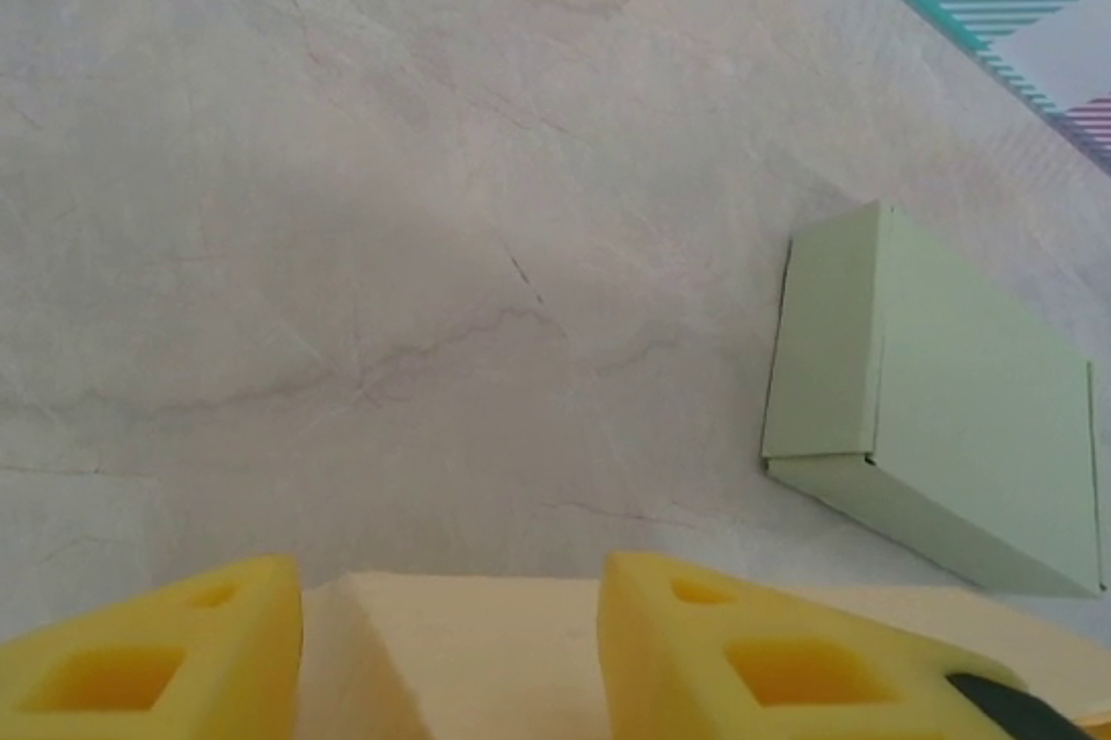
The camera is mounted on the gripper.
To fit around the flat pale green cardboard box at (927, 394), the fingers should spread 10.9 centimeters.
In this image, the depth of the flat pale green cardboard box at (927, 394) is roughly 28.2 centimeters.
